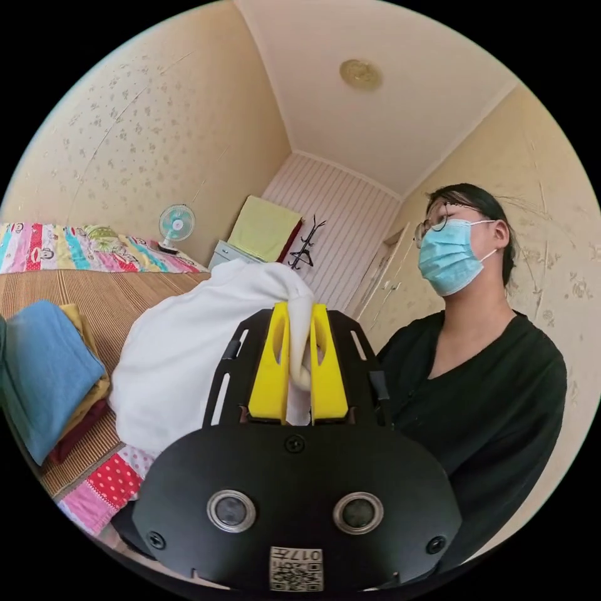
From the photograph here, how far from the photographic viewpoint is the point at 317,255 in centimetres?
274.0

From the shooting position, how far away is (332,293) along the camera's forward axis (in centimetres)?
282.9

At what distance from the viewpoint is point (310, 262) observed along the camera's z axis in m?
2.734

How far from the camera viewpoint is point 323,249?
2.720m

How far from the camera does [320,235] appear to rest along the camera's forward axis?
268.5 cm

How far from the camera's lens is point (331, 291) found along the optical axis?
2.824 meters

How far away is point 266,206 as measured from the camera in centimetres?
237.9

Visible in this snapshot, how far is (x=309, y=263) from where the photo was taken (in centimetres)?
274.9
